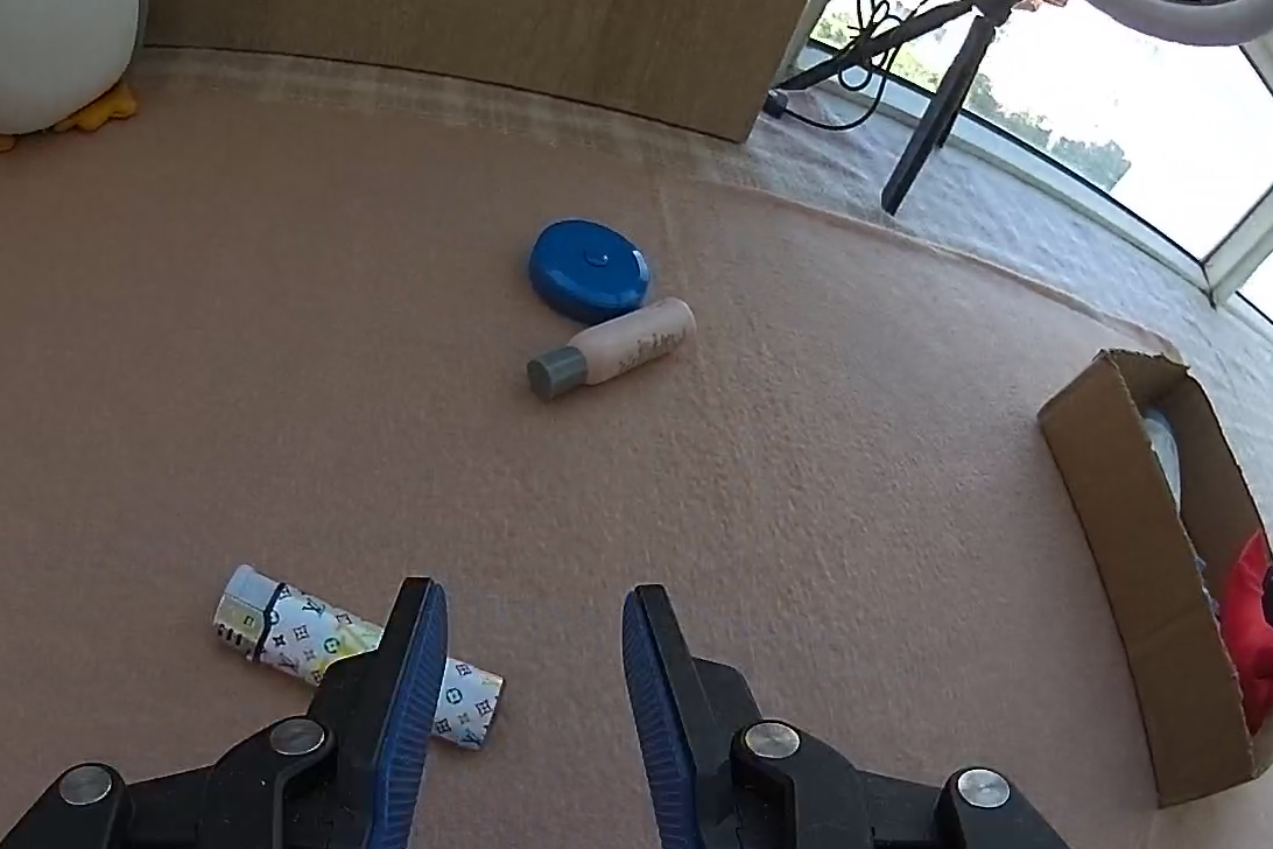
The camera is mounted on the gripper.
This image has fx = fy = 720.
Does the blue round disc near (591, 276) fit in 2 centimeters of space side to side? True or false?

false

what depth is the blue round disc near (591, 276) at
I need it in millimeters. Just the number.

283

